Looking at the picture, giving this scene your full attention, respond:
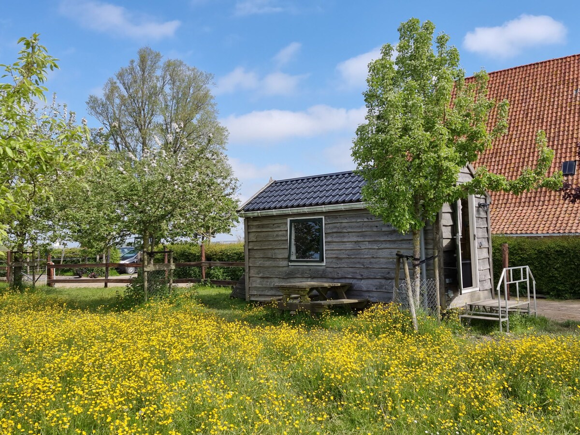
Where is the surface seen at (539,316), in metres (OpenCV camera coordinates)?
(6.07, 2.41, 11.23)

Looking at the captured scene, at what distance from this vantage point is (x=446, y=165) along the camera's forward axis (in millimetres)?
8914

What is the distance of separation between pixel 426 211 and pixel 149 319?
658cm

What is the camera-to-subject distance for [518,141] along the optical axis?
20.3m

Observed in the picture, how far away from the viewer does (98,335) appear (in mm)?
8375

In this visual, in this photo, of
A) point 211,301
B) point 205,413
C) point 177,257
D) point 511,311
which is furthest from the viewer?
point 177,257

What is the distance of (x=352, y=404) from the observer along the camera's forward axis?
5.48 metres

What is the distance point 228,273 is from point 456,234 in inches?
486

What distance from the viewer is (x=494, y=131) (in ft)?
32.0

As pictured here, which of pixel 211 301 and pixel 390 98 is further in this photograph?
pixel 211 301

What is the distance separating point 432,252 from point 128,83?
94.9 ft

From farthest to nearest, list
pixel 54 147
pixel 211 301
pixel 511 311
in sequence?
1. pixel 211 301
2. pixel 511 311
3. pixel 54 147

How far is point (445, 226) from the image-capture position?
11.0 metres

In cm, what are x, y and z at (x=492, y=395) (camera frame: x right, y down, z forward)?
(240, 210, 545)

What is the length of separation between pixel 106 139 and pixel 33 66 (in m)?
16.3

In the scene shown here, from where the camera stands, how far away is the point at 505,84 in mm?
22719

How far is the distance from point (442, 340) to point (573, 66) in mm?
18731

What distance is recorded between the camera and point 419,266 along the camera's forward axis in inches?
391

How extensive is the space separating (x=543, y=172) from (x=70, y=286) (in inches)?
834

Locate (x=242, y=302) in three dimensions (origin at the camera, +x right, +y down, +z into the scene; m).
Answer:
(-1.53, 2.76, 14.95)

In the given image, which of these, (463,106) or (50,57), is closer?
(50,57)

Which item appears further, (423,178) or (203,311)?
(203,311)

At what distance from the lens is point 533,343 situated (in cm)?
717
